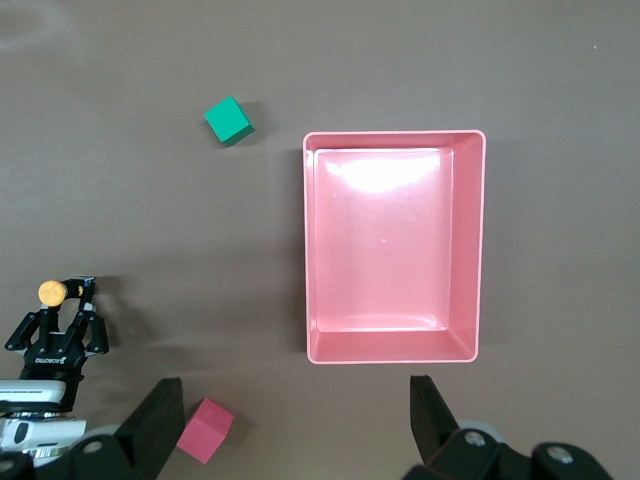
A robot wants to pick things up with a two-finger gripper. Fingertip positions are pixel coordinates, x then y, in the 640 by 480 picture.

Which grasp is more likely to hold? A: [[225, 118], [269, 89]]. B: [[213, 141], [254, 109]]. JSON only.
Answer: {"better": "B", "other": "finger_hits_object"}

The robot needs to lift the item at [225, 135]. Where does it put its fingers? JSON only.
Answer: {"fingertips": [[213, 136], [251, 109]]}

